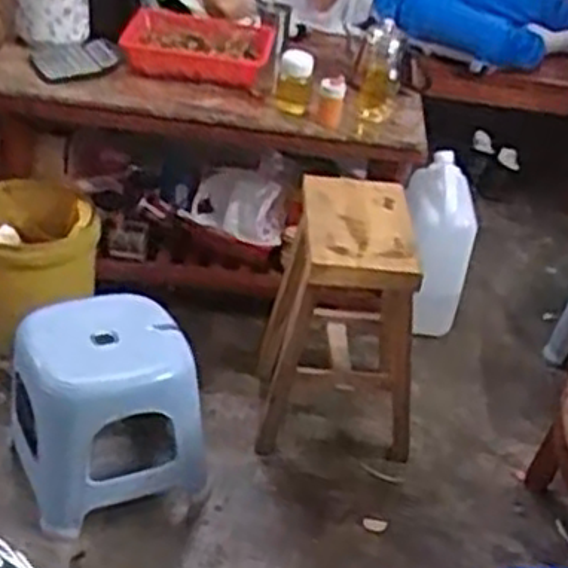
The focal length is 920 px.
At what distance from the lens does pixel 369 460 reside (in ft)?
5.877

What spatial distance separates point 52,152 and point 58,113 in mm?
81

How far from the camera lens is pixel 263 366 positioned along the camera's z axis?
1.942 m

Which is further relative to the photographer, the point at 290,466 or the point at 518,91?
the point at 518,91

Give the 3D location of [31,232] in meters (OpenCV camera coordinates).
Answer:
(-0.502, -0.095, 1.908)

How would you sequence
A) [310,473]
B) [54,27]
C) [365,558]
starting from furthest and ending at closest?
[54,27]
[310,473]
[365,558]

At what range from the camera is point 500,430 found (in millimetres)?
1964

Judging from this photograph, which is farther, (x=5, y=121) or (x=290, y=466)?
(x=5, y=121)

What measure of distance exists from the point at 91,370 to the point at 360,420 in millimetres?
588

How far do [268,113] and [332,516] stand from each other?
0.793 meters

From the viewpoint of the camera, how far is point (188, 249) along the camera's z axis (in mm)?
2192

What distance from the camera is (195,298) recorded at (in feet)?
6.967

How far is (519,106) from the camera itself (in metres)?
2.692

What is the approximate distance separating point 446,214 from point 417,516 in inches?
29.03

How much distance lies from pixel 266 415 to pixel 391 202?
19.37 inches

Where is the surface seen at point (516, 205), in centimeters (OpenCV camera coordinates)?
(66.9, -21.7, 268.8)

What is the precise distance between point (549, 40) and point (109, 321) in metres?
1.679

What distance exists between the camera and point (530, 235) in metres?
2.636

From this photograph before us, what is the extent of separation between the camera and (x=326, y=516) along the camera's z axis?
168.4 cm

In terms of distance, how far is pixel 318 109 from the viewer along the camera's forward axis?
6.221 ft

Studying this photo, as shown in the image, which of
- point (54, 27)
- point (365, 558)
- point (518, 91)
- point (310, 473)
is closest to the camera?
point (365, 558)

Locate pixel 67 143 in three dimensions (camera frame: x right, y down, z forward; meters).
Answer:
(-0.442, -0.279, 1.987)

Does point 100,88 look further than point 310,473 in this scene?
Yes
